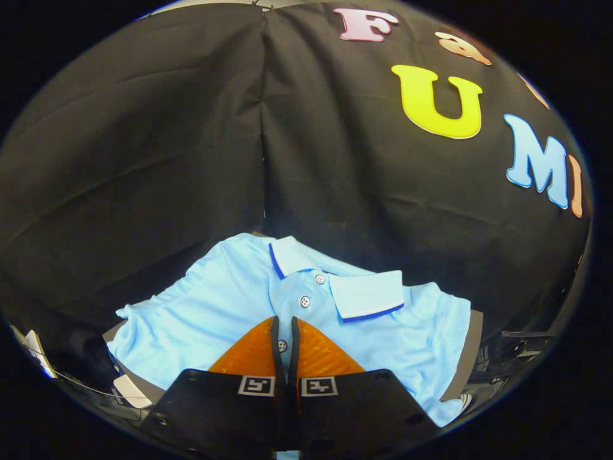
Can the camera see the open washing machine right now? No.
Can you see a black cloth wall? Yes.
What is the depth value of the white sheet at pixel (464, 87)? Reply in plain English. I can't tell, because I don't see any white sheet.
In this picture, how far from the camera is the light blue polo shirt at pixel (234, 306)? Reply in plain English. 0.201 m from the camera.
